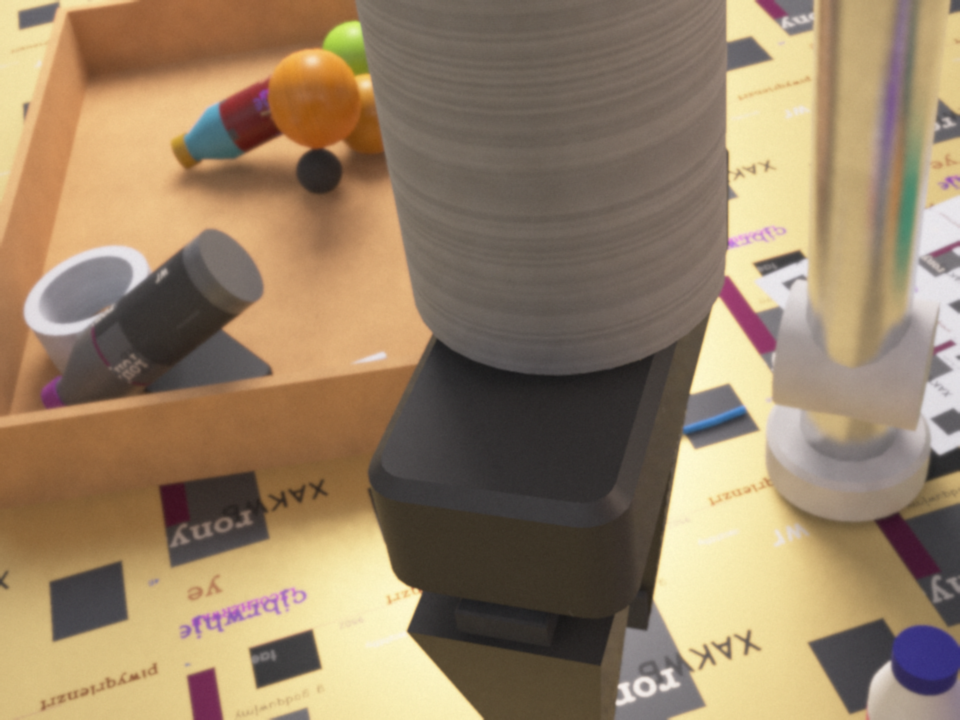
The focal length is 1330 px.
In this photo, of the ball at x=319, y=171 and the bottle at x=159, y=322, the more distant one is the ball.
